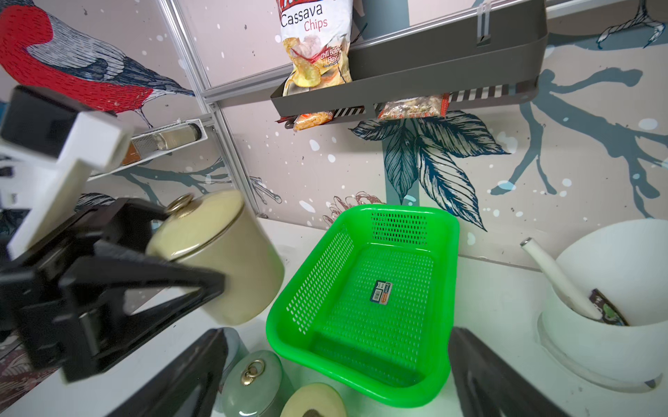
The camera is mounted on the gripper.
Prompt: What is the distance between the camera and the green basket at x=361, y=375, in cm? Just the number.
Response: 27.5

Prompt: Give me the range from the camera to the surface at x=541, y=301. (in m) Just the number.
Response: 0.404

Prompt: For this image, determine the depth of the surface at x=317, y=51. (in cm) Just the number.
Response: 40.0

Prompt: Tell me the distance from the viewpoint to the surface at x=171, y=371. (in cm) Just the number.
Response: 7.1

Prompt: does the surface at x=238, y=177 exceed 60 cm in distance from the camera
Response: yes

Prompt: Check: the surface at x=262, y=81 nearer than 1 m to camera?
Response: yes

